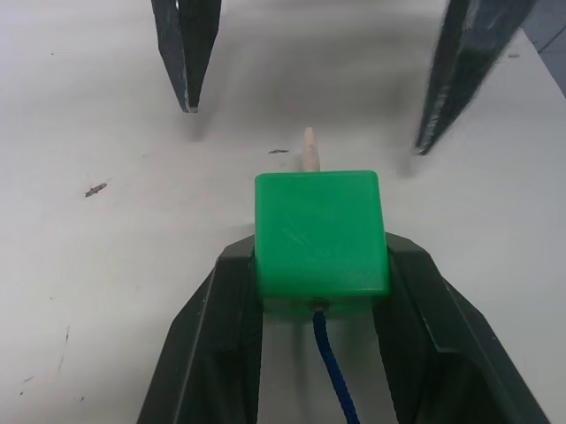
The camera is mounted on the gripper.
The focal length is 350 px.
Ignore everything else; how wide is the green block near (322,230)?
around 2.8 cm
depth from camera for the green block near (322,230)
around 7.5 cm
